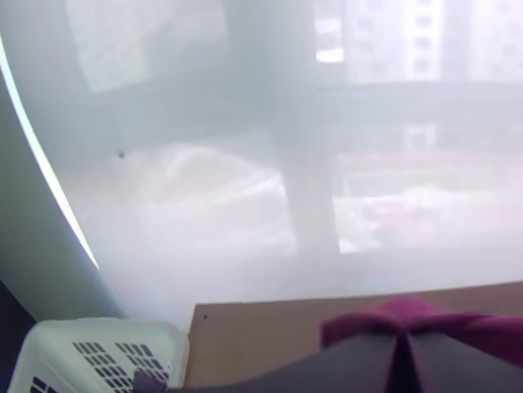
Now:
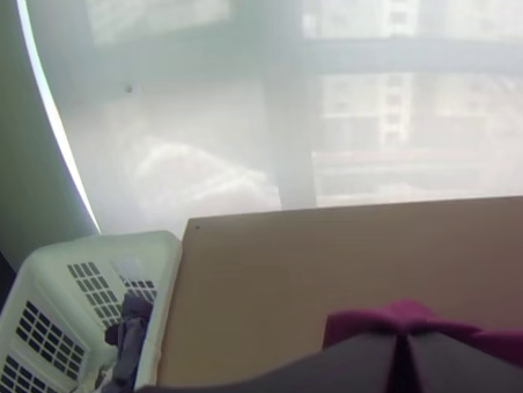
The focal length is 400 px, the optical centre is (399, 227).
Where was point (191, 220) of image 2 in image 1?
[198, 308]
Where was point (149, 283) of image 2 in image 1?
[159, 365]
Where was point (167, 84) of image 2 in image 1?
[164, 142]
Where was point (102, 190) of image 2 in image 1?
[107, 247]
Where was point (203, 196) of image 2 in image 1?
[214, 258]
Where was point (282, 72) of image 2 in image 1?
[295, 130]
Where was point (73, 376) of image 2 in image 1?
out of view
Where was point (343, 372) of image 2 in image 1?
on the gripper
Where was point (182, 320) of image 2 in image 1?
out of view
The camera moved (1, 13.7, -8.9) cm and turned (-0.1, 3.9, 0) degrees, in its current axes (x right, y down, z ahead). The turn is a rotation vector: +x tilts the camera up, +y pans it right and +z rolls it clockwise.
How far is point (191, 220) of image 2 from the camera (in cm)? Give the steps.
Same point in image 1: (198, 308)
Lens distortion: too large to triangulate
Depth ≈ 64.0 cm
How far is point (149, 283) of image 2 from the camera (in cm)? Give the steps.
Same point in image 1: (159, 365)
Lens distortion: too large to triangulate
Depth ≈ 63.7 cm
